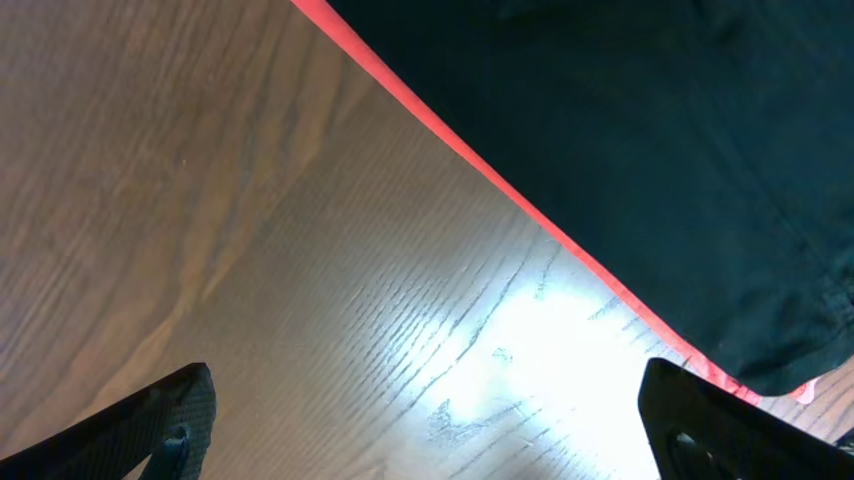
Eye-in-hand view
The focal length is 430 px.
**How far is the dark garment at [657, 112] from my fingertips?
[A] 13 centimetres
[B] 3 centimetres
[C] 6 centimetres
[D] 25 centimetres**
D

